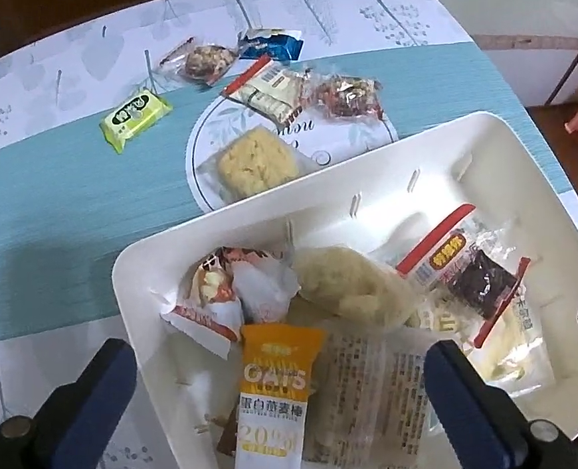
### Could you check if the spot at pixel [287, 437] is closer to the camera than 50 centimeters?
yes

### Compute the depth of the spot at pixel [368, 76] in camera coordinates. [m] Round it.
0.42 meters

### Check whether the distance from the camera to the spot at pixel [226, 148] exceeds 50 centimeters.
no

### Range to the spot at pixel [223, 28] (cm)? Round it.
46 centimeters

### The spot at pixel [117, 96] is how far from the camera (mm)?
411 millimeters

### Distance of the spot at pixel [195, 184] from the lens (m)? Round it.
0.37 meters

